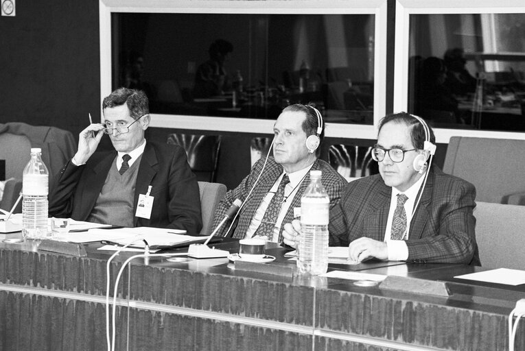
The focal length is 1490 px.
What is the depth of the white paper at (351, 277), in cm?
397.5
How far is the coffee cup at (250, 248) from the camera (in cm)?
437.0
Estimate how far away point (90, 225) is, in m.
5.54
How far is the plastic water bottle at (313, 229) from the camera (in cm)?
409.0
